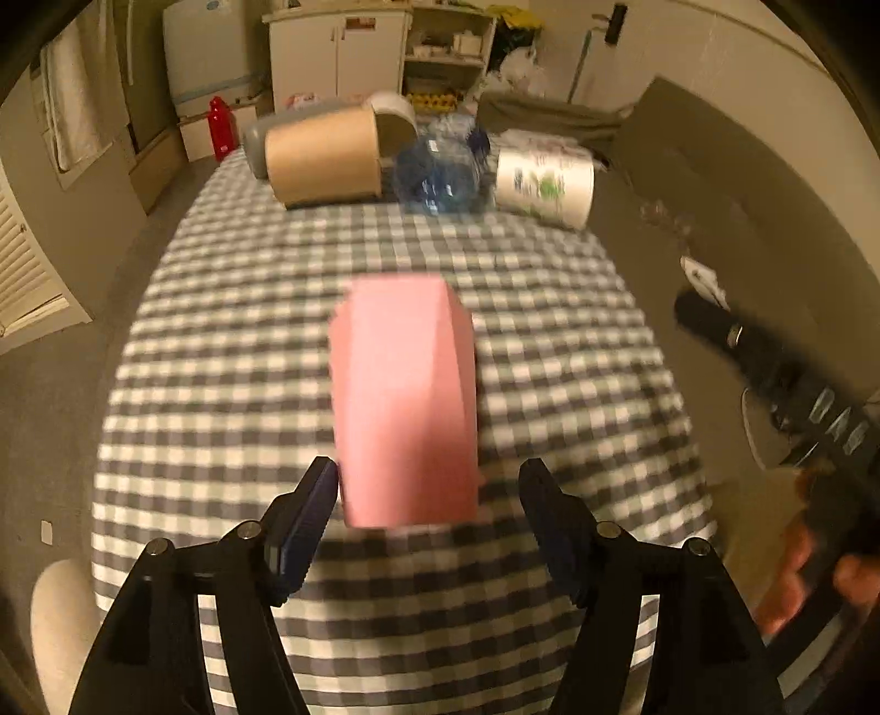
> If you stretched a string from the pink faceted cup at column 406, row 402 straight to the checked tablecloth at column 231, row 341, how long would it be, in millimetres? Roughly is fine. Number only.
129
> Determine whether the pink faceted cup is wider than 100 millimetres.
no
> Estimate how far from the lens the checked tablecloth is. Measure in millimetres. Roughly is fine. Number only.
181
